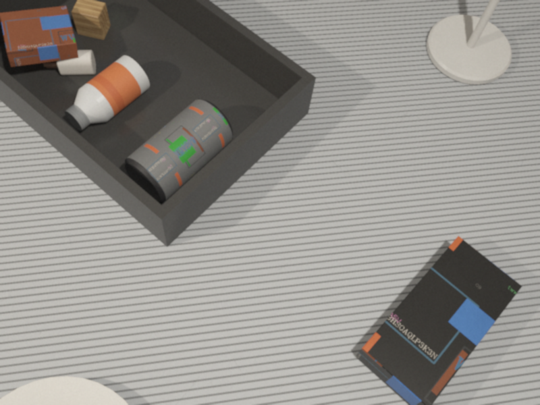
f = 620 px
- the surface at (190, 61) camera distance: 83.5 centimeters
- the box at (38, 36) z-depth: 75.6 centimeters
- the surface at (499, 296) z-depth: 67.5 centimeters
- estimated depth of the can at (179, 150): 69.8 centimeters
